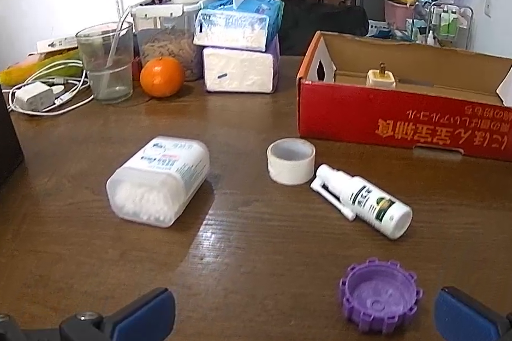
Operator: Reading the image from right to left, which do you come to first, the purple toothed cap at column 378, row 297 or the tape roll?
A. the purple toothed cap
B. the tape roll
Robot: A.
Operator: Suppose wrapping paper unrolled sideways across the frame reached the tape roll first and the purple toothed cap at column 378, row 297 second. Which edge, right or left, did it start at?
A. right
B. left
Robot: B.
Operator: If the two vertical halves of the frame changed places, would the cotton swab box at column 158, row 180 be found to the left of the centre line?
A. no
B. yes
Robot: A.
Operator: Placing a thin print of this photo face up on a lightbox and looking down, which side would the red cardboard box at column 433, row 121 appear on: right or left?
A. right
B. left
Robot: A.
